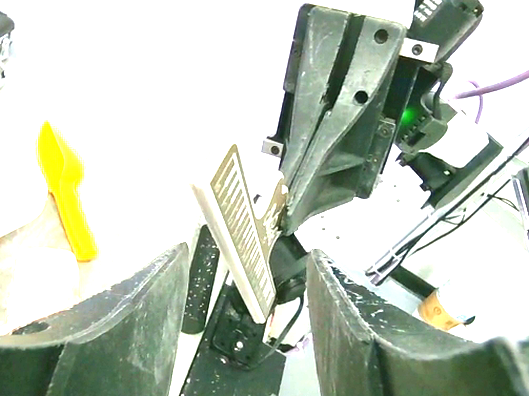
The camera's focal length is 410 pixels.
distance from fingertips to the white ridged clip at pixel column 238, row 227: 1.3 cm.
